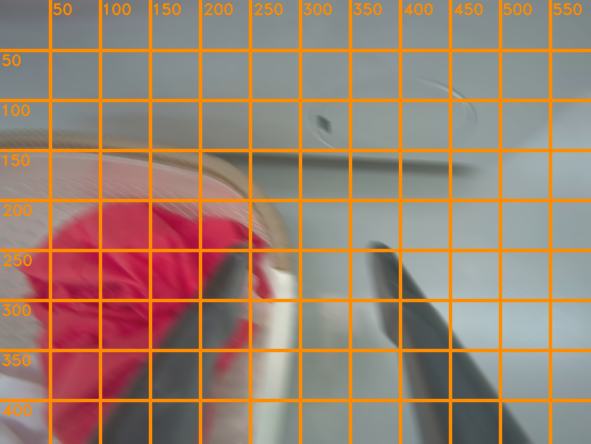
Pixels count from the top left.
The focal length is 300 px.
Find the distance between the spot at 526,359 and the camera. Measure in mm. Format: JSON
{"estimate_mm": 223}
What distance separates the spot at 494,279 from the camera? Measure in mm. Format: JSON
{"estimate_mm": 248}
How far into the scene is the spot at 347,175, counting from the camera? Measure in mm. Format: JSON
{"estimate_mm": 303}
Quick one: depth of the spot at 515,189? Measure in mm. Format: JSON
{"estimate_mm": 266}
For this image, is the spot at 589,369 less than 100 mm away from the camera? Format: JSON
{"estimate": false}
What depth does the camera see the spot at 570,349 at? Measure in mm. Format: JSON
{"estimate_mm": 217}
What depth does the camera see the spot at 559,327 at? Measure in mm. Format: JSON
{"estimate_mm": 224}
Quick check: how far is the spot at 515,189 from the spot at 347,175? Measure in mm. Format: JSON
{"estimate_mm": 156}
